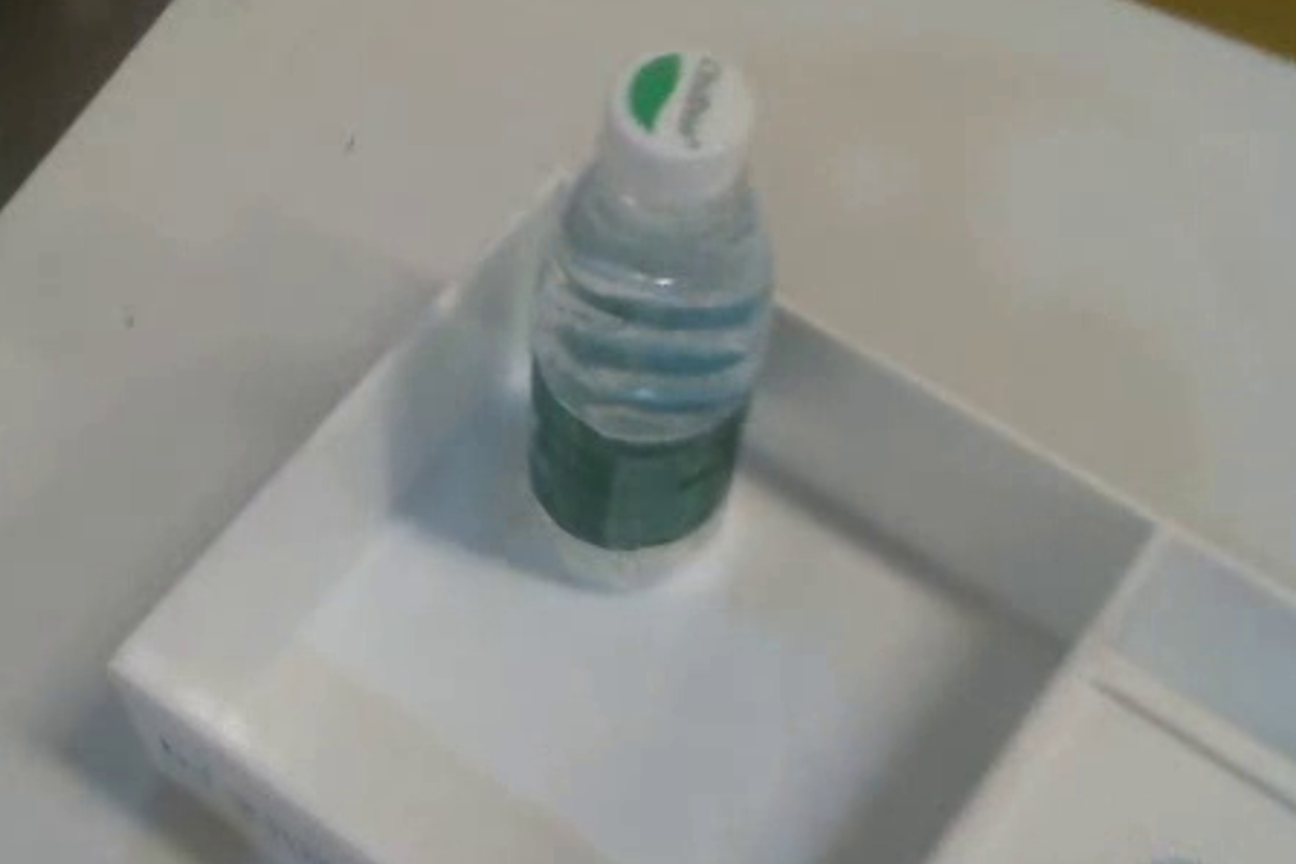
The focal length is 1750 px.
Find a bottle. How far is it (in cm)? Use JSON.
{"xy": [648, 320], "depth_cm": 42.4}
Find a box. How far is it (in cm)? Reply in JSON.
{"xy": [355, 720], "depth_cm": 51.9}
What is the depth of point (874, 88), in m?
0.615
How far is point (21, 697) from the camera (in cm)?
53.0
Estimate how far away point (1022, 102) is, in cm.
61.0
